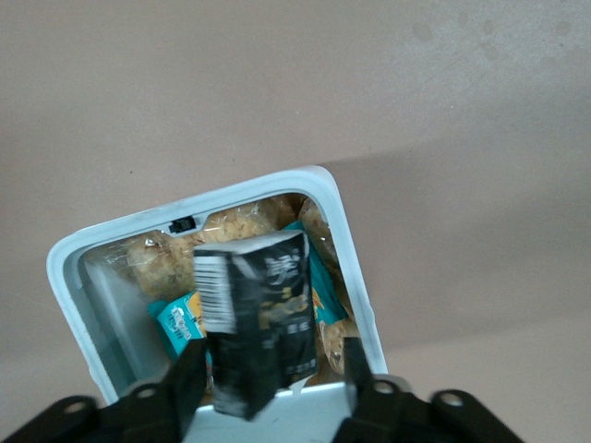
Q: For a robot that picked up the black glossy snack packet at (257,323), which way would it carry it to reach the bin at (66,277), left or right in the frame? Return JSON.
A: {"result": "left"}
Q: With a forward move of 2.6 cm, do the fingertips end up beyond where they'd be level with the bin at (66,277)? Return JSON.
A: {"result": true}
